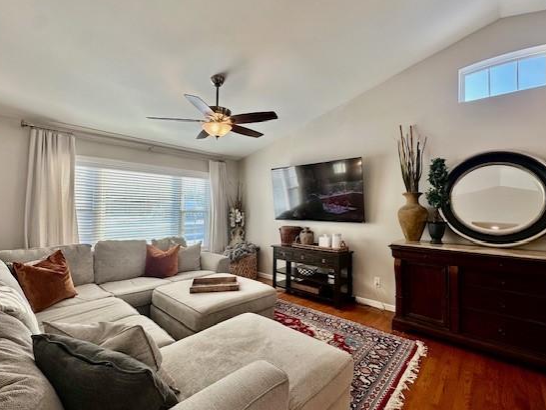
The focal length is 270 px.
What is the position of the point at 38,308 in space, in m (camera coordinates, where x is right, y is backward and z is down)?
(-1.86, -2.17, 0.82)

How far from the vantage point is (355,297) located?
143 inches

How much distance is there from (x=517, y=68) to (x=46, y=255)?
5044 millimetres

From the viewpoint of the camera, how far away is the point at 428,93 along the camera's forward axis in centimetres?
311

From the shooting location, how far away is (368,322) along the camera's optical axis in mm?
3008

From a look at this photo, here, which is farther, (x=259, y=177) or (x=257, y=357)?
(x=259, y=177)

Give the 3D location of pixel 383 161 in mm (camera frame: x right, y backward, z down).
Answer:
(1393, -3413, -546)

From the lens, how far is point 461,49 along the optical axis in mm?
2928

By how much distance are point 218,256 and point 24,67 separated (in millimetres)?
2619

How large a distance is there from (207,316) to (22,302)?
1116mm

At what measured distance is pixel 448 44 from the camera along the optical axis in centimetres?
297

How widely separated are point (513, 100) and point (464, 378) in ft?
8.37

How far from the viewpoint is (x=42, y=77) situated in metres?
2.45

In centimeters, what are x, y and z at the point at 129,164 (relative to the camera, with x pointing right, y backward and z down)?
(-210, -399, -59)

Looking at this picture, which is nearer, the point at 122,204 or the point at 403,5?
the point at 403,5

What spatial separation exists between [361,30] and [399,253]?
7.11 feet

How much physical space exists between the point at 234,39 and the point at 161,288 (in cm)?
238

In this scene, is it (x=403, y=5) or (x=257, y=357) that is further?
(x=403, y=5)

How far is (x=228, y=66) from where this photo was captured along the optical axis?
2646 millimetres

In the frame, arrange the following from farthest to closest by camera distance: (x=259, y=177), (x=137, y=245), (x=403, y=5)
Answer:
(x=259, y=177) → (x=137, y=245) → (x=403, y=5)

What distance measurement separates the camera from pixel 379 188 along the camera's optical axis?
345 cm

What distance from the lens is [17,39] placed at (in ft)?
6.56

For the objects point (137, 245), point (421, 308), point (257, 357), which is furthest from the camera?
point (137, 245)
